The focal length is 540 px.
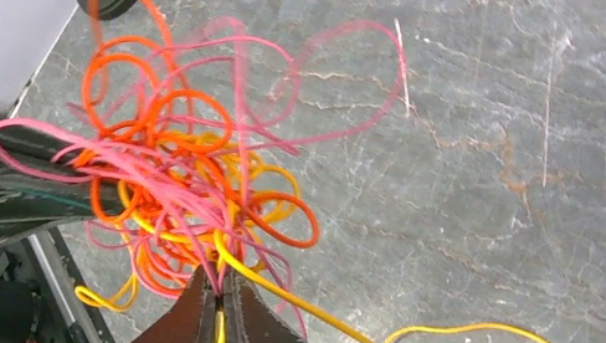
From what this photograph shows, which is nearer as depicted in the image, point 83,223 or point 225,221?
point 225,221

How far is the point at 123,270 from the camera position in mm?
447

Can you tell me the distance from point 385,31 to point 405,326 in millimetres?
192

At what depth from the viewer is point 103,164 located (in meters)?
0.165

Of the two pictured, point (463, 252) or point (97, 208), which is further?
point (463, 252)

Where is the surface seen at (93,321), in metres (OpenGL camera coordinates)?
(-0.187, -0.134, -0.452)

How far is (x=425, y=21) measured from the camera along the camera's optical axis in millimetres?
365

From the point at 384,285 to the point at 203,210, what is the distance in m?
0.216

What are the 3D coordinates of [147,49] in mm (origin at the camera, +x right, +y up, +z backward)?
(-147, 115, -499)

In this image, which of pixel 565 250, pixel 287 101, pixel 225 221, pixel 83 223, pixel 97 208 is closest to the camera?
pixel 225 221

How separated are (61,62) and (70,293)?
0.260 meters

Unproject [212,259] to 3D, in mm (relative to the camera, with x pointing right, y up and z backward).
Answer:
(-24, -23, -139)

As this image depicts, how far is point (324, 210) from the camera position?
366 mm

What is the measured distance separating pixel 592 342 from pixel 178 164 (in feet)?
0.757

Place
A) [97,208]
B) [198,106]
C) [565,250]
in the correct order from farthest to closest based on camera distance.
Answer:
[198,106] → [565,250] → [97,208]

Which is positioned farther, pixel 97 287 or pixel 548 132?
pixel 97 287

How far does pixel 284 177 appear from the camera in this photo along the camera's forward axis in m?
0.387

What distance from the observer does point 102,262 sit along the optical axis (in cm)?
46.3

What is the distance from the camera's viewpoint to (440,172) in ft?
1.099

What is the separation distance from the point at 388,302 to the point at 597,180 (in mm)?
127

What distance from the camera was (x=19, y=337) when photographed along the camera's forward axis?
456 millimetres

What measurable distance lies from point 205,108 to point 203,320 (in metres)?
0.359

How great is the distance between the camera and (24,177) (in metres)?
0.149
